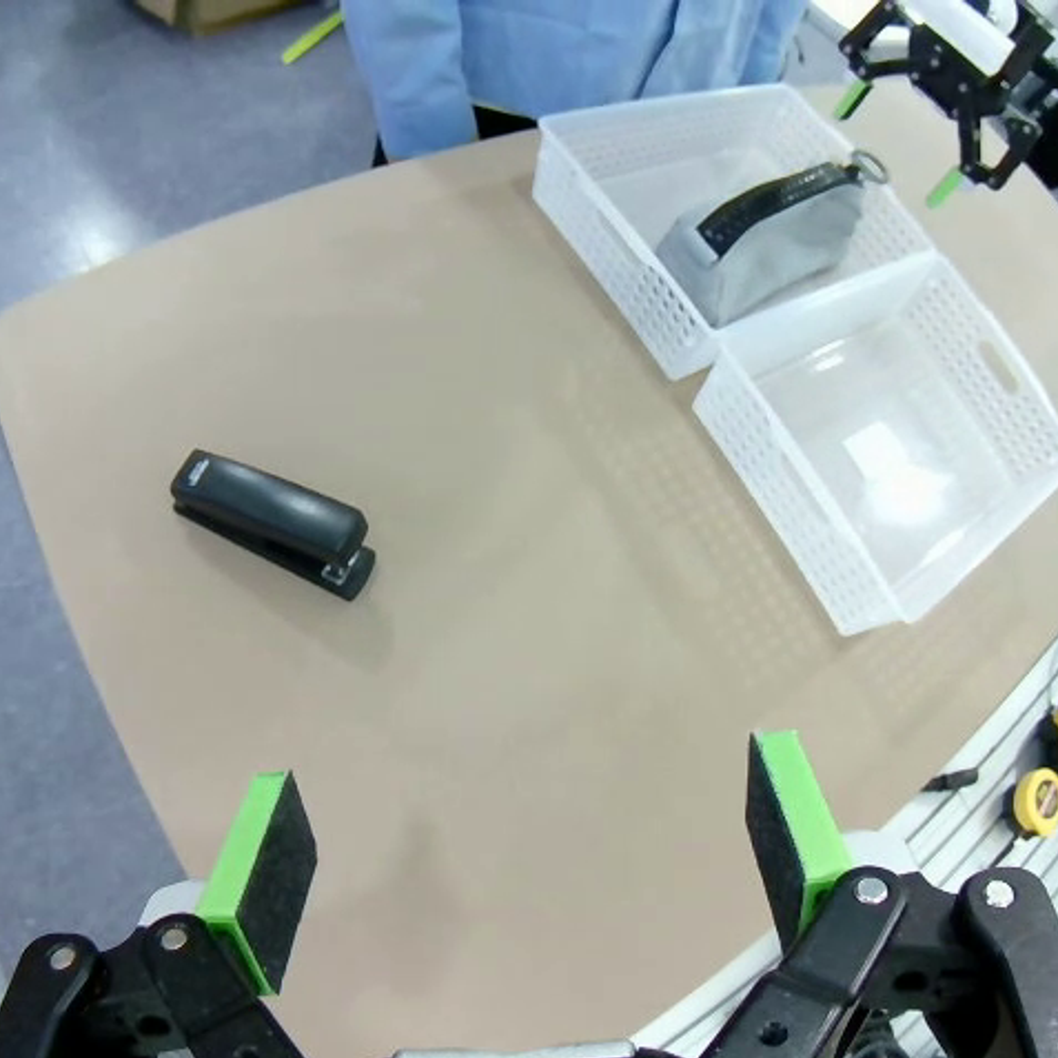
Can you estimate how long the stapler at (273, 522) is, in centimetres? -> About 12.1 cm.
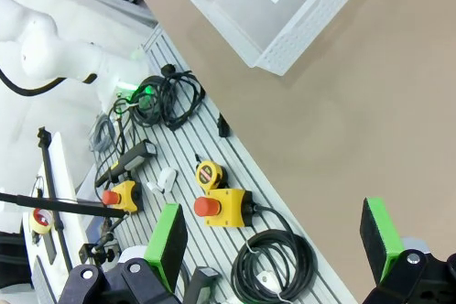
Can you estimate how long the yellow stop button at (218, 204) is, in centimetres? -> About 11.0 cm.
